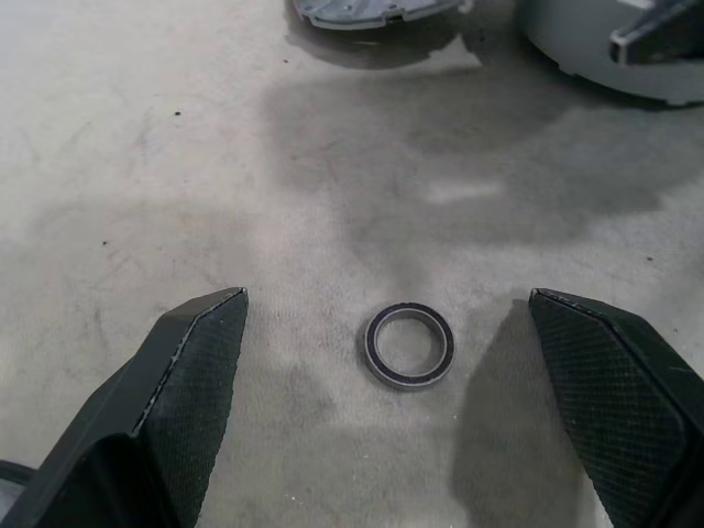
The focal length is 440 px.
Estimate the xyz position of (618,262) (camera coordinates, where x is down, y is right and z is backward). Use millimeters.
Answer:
(-1, 68, -110)

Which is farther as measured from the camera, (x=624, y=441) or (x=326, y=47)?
(x=326, y=47)

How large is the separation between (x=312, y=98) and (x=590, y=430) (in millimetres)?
120

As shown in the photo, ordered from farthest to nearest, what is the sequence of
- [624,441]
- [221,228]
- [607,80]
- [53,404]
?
[607,80] > [221,228] > [53,404] > [624,441]

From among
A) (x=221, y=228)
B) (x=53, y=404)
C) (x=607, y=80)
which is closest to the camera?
(x=53, y=404)

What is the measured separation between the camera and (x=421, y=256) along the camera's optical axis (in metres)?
0.11

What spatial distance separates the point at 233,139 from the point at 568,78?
115mm

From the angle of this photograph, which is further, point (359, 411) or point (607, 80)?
point (607, 80)

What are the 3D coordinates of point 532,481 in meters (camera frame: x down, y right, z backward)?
(0.042, 0.035, -0.084)

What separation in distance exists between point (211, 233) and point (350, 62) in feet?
0.27

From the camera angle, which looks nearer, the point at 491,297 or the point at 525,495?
the point at 525,495

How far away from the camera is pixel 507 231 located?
11.4 cm

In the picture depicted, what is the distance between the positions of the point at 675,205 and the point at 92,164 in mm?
168

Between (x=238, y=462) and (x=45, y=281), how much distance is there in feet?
0.22

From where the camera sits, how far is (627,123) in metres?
0.14

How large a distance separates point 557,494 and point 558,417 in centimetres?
1.5

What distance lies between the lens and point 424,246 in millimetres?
112

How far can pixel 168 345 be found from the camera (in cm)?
7.6

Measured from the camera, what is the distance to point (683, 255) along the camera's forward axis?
111 mm

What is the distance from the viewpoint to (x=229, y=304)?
97 millimetres

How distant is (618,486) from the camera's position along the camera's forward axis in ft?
0.23

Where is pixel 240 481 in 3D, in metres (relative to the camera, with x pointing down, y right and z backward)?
(0.041, -0.021, -0.082)

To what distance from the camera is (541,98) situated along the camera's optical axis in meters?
0.14
